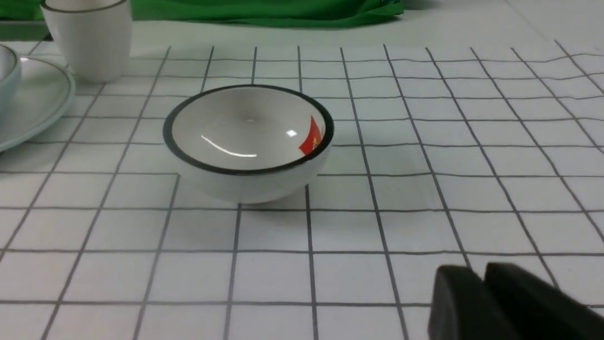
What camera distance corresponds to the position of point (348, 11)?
0.654 metres

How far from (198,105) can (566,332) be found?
29.5 cm

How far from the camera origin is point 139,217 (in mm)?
341

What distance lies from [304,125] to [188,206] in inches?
3.91

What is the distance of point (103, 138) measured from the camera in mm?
418

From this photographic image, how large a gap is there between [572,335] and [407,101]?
39.4 cm

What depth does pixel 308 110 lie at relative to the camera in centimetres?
35.3

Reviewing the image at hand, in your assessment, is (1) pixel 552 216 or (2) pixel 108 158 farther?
(2) pixel 108 158

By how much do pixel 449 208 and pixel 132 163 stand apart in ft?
0.785

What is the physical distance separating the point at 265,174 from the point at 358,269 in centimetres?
8.0

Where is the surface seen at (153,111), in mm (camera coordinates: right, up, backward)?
(-134, 53, -454)

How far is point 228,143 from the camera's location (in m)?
0.362

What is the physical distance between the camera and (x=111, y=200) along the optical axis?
35.6 centimetres

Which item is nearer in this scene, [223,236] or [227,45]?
[223,236]

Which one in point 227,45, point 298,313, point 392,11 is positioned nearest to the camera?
point 298,313

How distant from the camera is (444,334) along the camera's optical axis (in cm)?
9.4

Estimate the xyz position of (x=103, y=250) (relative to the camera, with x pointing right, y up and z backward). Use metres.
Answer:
(-0.125, -0.051, -0.316)

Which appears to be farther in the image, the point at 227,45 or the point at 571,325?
the point at 227,45

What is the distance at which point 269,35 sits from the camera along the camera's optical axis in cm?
59.1

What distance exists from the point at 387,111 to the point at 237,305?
241 mm

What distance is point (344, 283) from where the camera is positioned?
0.968 feet

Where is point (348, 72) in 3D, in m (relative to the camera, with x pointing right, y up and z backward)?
(0.047, 0.099, -0.513)

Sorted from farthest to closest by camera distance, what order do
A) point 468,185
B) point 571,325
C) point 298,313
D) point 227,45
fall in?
point 227,45
point 468,185
point 298,313
point 571,325
